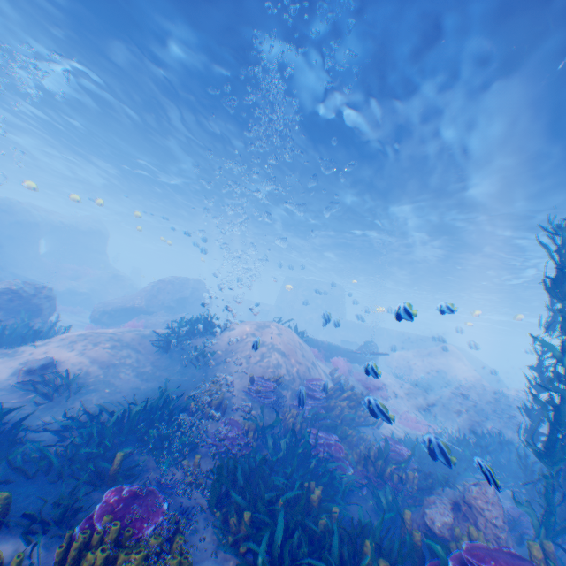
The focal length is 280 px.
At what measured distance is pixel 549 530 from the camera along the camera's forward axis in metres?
5.60

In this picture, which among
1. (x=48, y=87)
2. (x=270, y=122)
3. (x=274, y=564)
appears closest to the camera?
(x=274, y=564)

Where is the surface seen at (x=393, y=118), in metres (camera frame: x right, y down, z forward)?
(4.39, -6.53, 11.20)

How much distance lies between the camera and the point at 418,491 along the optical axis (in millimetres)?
7891

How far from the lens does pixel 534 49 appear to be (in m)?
7.72

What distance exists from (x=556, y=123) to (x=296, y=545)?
47.2ft

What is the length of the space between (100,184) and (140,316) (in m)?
17.1

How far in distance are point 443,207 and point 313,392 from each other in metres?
13.4

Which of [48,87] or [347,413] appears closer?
[347,413]

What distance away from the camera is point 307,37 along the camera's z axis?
8.98 m

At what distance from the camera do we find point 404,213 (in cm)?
1855

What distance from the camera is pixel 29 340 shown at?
10.9 m

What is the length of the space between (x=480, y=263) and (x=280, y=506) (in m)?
25.2

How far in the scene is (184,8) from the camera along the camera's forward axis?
9.07 metres

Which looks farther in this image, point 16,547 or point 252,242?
point 252,242

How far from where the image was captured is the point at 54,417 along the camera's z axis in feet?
21.2

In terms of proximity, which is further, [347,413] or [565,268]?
[347,413]

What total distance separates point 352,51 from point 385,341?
31.3 m

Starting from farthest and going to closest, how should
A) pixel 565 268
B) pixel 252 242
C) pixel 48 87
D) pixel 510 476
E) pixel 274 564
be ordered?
1. pixel 252 242
2. pixel 48 87
3. pixel 510 476
4. pixel 565 268
5. pixel 274 564

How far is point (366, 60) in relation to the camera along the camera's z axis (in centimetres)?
922

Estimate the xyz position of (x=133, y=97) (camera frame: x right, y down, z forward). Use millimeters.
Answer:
(-7449, -9207, 14062)

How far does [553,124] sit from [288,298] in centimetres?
3317

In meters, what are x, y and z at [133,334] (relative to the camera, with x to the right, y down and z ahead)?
(-6.04, 2.09, 11.41)
